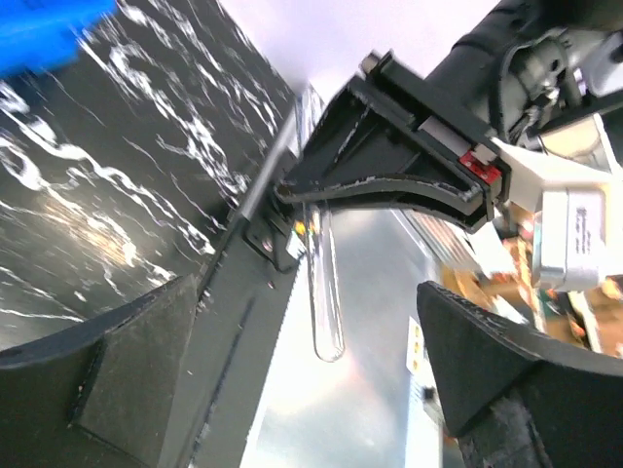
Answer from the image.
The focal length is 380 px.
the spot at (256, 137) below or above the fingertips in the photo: Above.
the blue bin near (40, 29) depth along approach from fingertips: 21.5 cm.
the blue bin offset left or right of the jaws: Left 20.2 cm.
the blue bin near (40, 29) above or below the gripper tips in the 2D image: Above.
